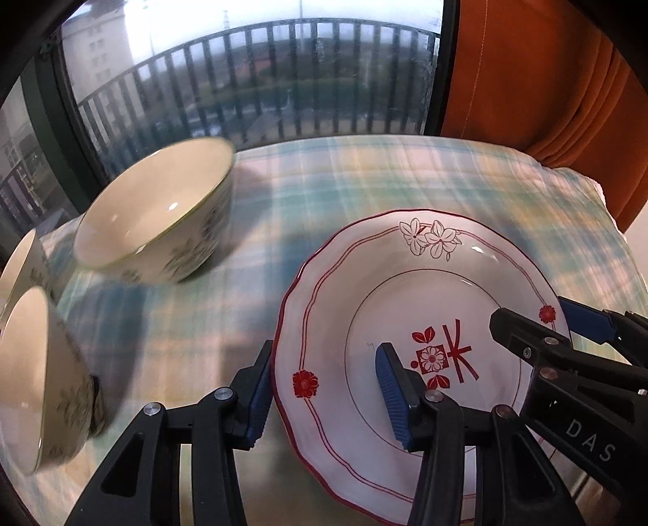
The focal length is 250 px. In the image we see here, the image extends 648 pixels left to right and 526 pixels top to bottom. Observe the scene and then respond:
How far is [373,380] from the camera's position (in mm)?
118

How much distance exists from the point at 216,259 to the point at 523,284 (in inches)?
8.39

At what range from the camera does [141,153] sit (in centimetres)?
35.4

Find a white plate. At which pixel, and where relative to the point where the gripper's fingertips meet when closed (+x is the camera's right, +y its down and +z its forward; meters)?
(405, 283), offset (0.047, -0.034, 0.014)

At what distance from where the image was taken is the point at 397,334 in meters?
0.131

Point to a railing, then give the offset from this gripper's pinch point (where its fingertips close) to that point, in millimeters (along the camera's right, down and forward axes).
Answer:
[243,81], offset (-141, -375, 169)

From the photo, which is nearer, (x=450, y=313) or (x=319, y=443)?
(x=319, y=443)

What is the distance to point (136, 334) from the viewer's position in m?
0.137

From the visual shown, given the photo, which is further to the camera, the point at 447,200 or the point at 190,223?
the point at 447,200

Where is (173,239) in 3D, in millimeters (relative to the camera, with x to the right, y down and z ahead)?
(-75, -21, 105)

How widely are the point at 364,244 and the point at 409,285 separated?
37 millimetres

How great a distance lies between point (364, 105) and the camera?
374mm

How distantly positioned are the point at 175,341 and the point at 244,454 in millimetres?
83

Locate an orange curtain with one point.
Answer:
(546, 81)

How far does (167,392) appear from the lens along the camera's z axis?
0.118m

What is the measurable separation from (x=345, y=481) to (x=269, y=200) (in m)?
0.205

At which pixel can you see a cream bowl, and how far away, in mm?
[162, 218], 165 mm

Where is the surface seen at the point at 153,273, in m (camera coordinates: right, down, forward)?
(-0.096, -0.005, 0.114)

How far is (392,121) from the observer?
1.335ft

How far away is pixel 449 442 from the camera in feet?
0.171

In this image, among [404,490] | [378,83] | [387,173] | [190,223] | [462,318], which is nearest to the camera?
[404,490]
